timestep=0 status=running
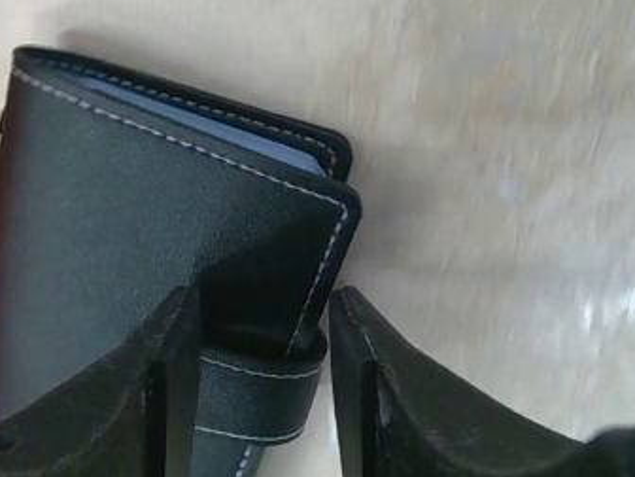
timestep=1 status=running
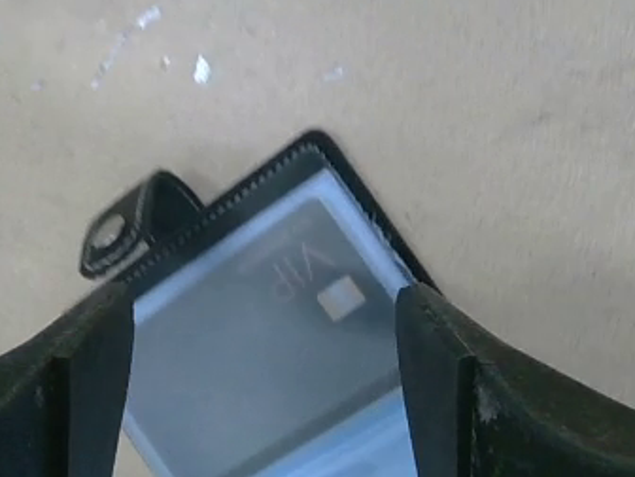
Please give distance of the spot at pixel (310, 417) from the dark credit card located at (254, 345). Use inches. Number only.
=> 1.0
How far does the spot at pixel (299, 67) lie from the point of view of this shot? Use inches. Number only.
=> 7.8
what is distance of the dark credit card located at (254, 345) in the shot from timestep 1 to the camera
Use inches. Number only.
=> 8.1
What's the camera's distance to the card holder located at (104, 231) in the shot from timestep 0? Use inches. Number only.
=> 5.8
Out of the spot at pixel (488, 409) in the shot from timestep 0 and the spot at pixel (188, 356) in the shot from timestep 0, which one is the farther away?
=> spot at pixel (188, 356) in the shot from timestep 0
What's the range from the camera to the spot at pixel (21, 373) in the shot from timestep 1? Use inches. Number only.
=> 3.7
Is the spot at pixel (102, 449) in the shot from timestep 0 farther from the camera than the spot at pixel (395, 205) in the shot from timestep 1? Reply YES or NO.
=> NO.
